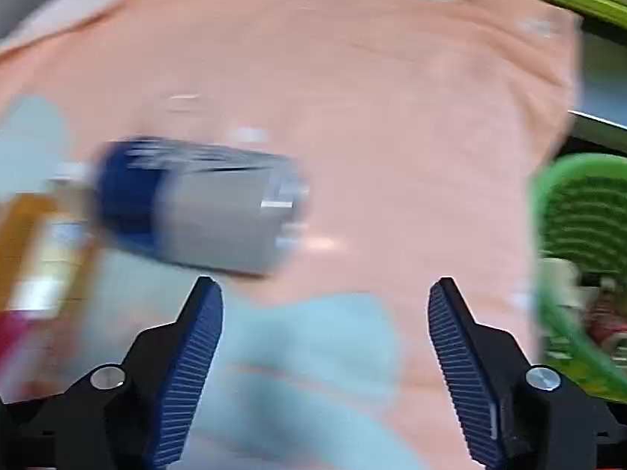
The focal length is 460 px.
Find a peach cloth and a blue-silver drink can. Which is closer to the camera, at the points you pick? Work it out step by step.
Peach cloth: at (360, 76), depth ≈ 39.9 cm
Blue-silver drink can: at (195, 204), depth ≈ 21.9 cm
Comparison: 21.9 < 39.9
Answer: blue-silver drink can
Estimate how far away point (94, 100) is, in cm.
35.7
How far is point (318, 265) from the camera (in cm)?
26.3
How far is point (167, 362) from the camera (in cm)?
7.9
